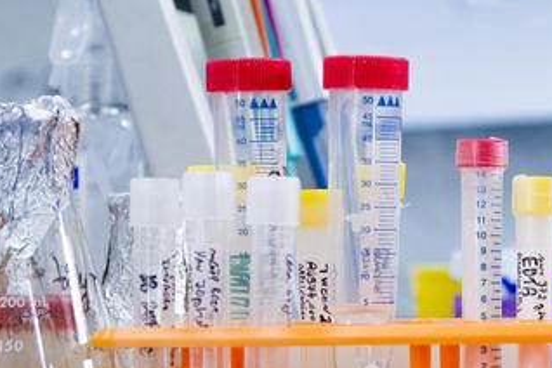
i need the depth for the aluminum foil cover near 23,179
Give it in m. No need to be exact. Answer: 0.88 m
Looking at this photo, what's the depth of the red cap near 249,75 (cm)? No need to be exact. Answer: 88 cm
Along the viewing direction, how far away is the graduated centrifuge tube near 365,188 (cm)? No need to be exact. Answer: 89 cm
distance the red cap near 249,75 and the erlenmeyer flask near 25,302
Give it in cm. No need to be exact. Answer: 12 cm
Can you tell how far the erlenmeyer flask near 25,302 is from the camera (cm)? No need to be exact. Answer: 87 cm
